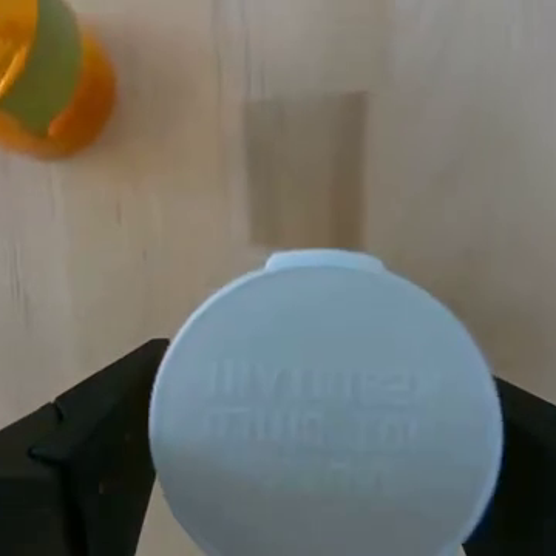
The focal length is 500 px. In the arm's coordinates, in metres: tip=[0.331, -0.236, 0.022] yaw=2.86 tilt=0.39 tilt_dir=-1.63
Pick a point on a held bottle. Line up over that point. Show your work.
Held bottle: pixel (328, 420)
Where the gripper would land: (297, 370)
Error right in the image ≈ 0.004 m
Error up in the image ≈ -0.001 m
Image right, in the arm's axes = (cos(yaw), sin(yaw)) = (cos(2.86), sin(2.86)) = (-0.961, 0.278)
Image up, in the arm's axes = (-sin(yaw), cos(yaw)) = (-0.278, -0.961)
Move = error right × image right + error up × image up = 0.004 × (-0.961, 0.278) + (-0.001) × (-0.278, -0.961) = (-0.004, 0.002) m
Goal = tip + move = (0.331, -0.236) + (-0.004, 0.002) = (0.327, -0.234) m
Length of the move = √((-0.004)² + 0.002²) = 0.004 m
Lined up before moving (within 0.02 m)? 0.004 < 0.02, so yes
